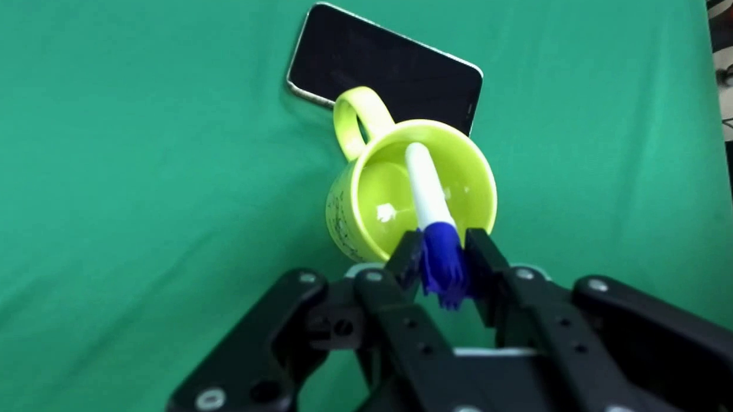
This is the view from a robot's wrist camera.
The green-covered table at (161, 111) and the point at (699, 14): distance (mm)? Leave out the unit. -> 503
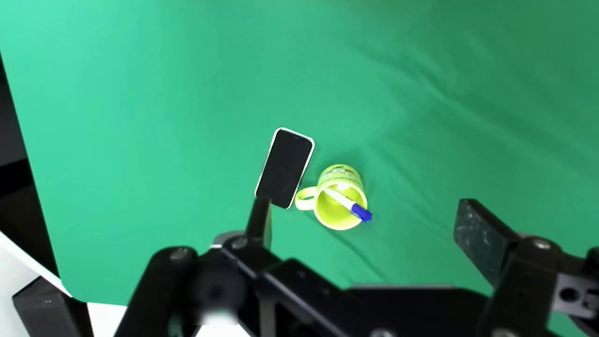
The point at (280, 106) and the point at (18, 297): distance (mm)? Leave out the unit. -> 1319
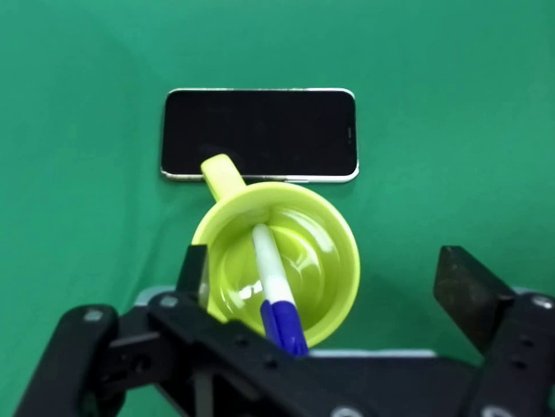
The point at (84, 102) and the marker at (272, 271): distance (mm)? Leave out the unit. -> 217
